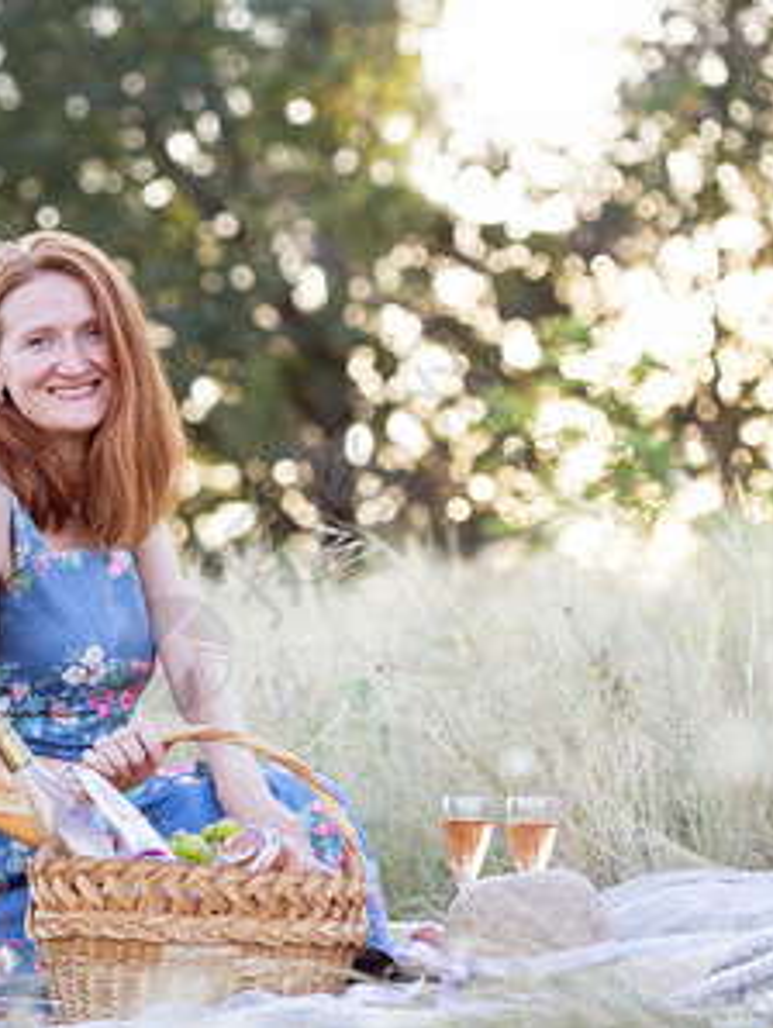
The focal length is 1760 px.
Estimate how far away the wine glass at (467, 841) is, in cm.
336.0
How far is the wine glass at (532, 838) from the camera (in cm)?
337.7
